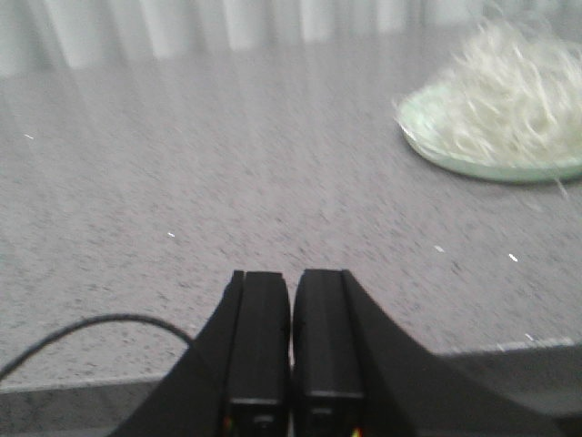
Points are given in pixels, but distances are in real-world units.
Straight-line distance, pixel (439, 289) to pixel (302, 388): 214 millimeters.
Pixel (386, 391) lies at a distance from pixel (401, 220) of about 275 millimeters.
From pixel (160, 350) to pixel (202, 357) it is 194 millimeters.
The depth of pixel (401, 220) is 333 millimeters.
